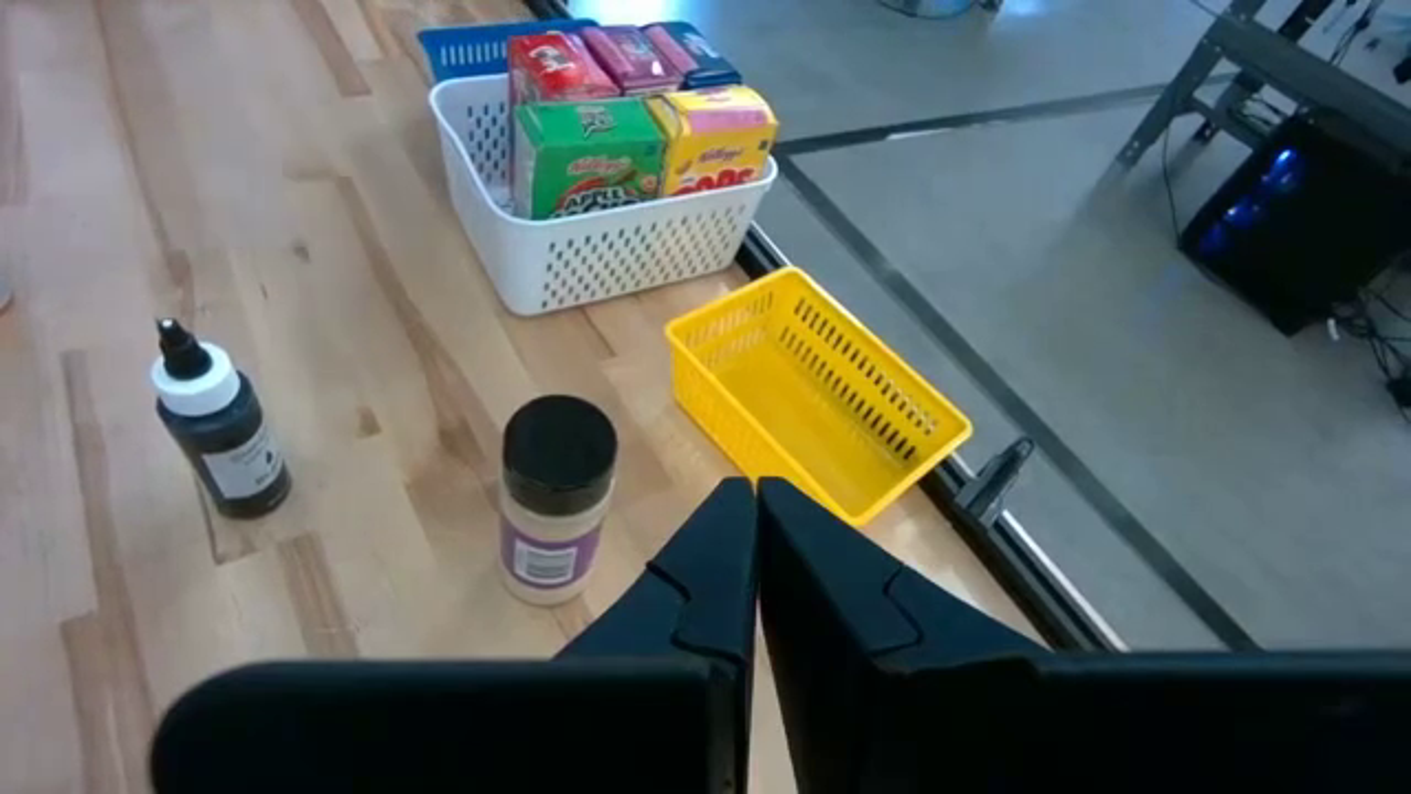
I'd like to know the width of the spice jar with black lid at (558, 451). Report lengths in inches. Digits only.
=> 1.6
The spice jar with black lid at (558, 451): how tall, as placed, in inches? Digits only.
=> 4.3
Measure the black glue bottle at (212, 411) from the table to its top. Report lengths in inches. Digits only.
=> 4.1
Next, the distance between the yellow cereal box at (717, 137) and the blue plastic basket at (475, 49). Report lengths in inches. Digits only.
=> 10.0
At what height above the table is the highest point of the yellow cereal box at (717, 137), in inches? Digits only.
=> 5.1
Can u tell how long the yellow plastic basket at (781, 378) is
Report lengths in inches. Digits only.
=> 6.3
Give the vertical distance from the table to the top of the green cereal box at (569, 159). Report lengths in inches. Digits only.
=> 5.0
